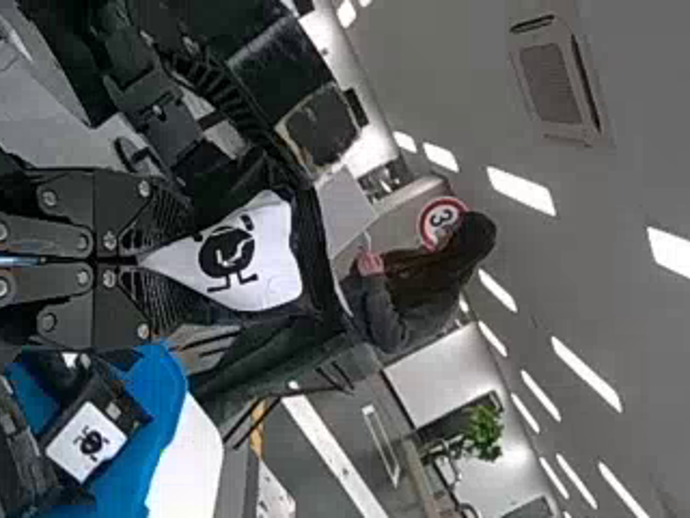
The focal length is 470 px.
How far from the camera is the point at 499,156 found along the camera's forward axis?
4384mm

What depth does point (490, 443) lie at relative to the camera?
26.127 ft

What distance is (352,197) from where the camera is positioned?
59.92 inches

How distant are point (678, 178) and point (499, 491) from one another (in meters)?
6.971

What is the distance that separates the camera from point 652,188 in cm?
263.7

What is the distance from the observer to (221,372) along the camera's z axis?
163.8cm

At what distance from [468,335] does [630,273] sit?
5.347 meters

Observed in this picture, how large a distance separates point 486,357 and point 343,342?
733.2 centimetres

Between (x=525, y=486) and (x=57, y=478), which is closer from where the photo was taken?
(x=57, y=478)

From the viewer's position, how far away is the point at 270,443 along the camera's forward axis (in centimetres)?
306.9

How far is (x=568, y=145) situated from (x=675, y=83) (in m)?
1.099

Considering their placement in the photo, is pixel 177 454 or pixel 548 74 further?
pixel 548 74

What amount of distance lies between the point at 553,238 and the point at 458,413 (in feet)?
15.947

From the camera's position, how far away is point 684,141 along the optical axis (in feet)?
7.419

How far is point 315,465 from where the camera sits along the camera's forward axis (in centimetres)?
368.1

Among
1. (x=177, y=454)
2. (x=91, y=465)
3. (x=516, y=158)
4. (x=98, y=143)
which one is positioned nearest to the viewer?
(x=91, y=465)

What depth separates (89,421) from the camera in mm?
450

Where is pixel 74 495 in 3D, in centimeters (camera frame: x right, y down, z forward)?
(-23.9, 20.9, 41.1)

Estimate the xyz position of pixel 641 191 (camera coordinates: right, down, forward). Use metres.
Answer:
(1.750, -0.402, 2.735)

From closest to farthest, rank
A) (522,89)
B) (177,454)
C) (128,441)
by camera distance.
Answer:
1. (128,441)
2. (177,454)
3. (522,89)

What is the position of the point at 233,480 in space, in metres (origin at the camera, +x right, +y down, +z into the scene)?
(-0.558, 1.111, 2.348)

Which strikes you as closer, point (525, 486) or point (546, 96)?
point (546, 96)

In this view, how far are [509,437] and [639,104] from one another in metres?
6.927
